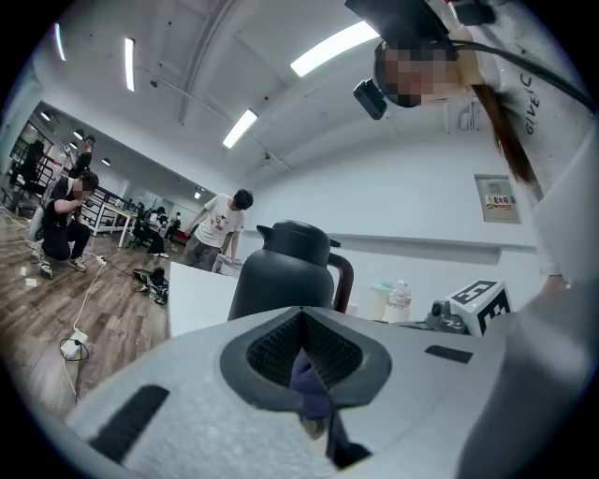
Q: Are the camera and the kettle separated by more than 0.19 metres? Yes or no? Write "null" for anything that's not in the picture.
A: No.
